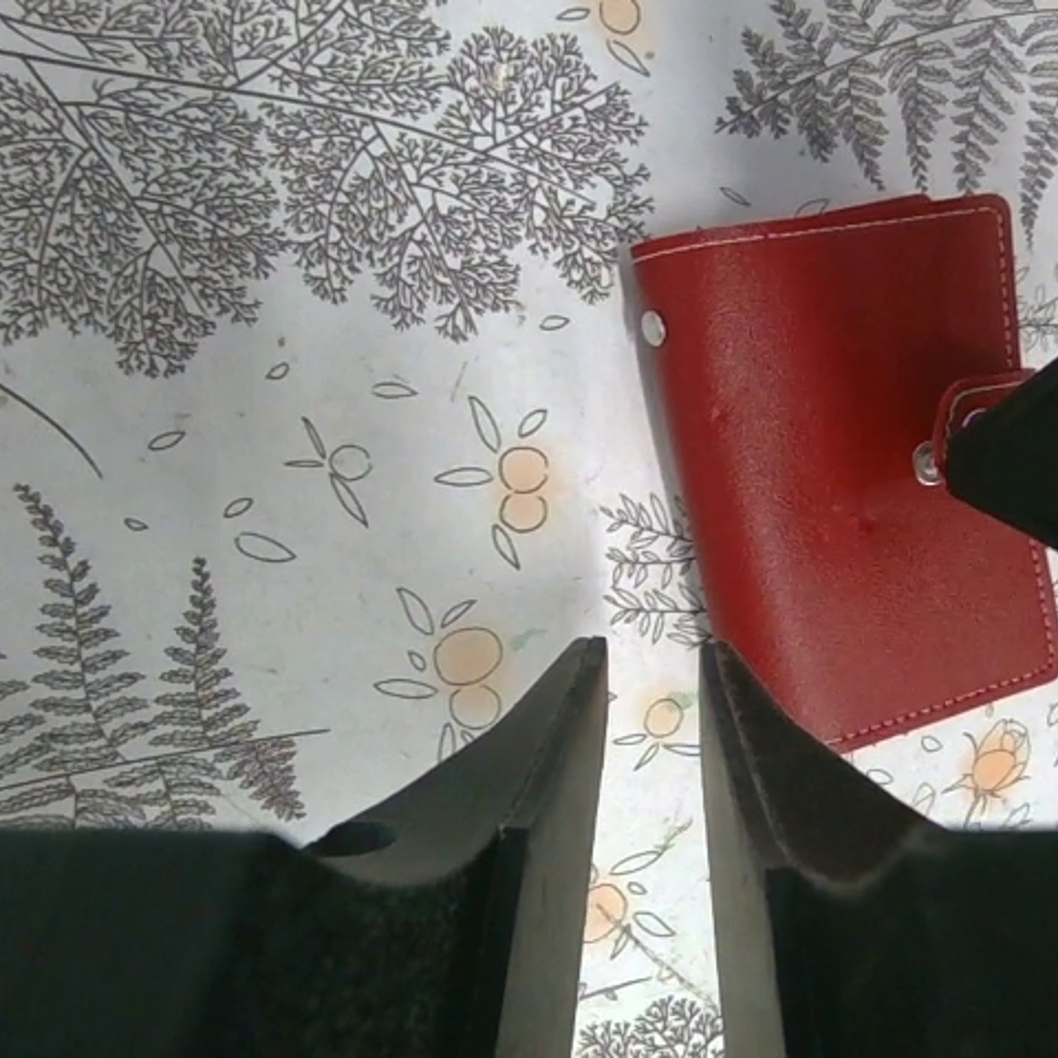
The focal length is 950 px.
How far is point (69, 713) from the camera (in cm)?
15.4
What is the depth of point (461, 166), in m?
0.172
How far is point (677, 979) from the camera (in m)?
0.201
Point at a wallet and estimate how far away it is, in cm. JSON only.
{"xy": [829, 329], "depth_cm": 18.2}
